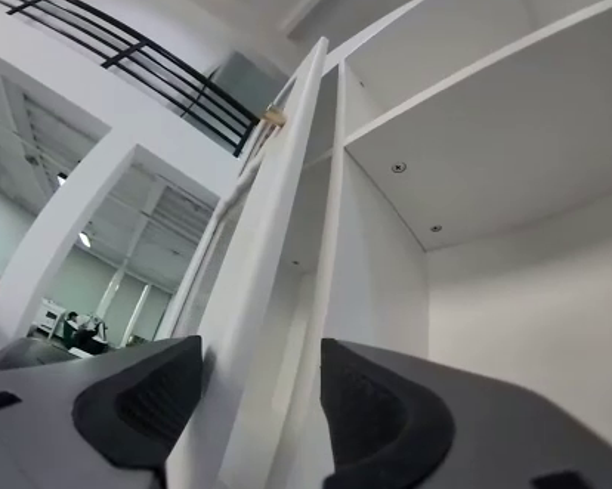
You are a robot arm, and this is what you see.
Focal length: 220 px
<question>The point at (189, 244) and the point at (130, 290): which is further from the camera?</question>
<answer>the point at (130, 290)</answer>
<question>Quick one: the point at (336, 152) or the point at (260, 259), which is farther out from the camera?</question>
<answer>the point at (336, 152)</answer>
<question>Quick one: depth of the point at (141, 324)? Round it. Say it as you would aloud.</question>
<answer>five hundred twenty-three centimetres</answer>
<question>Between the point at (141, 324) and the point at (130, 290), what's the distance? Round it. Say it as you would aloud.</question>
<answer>one hundred seven centimetres</answer>
